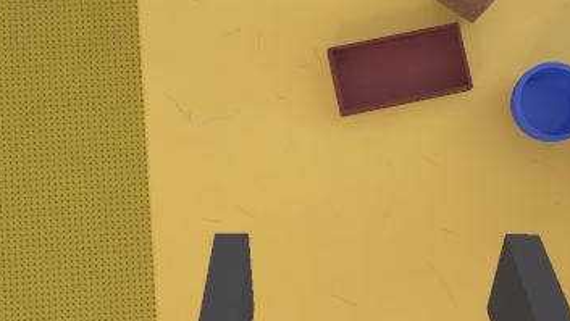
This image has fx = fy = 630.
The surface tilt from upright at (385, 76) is 90°.
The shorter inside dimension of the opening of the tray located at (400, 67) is 1.7 in.
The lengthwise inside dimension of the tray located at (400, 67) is 3.6 in.
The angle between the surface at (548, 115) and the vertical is 90°.
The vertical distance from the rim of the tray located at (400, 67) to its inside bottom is 0.4 in.
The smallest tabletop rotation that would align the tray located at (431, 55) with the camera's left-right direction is 12°.
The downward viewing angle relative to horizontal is 85°.
